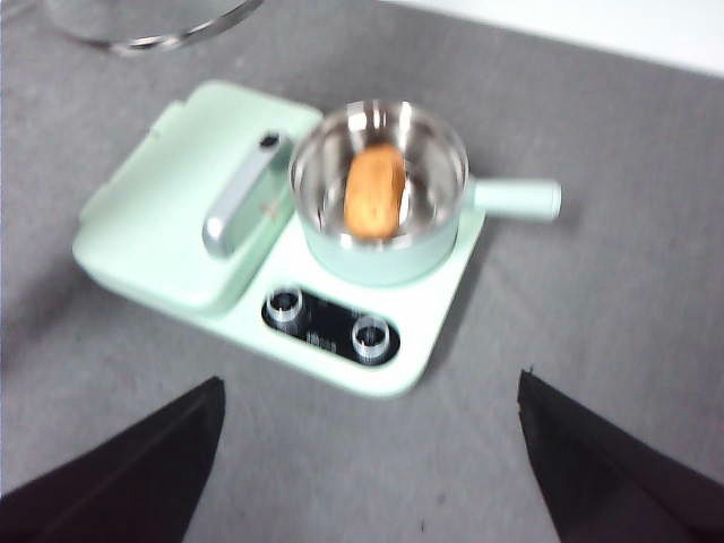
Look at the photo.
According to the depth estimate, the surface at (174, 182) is 51.3 cm from the camera.
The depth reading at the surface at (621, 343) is 50.6 cm.
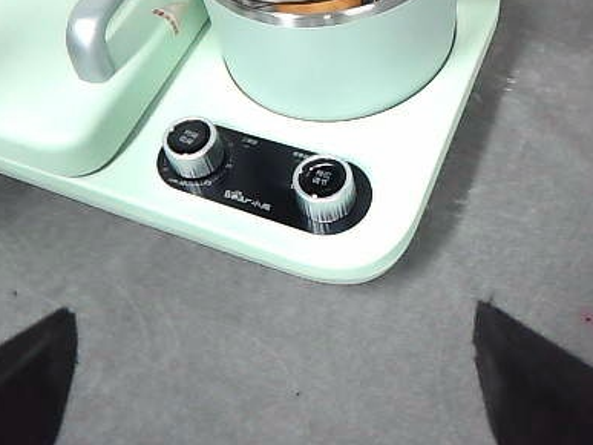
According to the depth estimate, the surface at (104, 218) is 47.3 cm from the camera.
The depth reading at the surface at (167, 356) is 41.7 cm.
